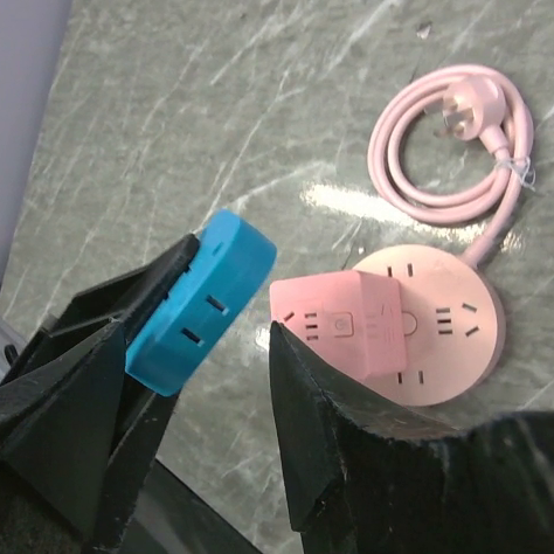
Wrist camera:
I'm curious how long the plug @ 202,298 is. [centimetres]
6.5cm.
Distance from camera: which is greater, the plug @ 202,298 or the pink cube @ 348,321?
The pink cube.
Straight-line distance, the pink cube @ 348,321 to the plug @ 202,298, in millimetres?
125mm.
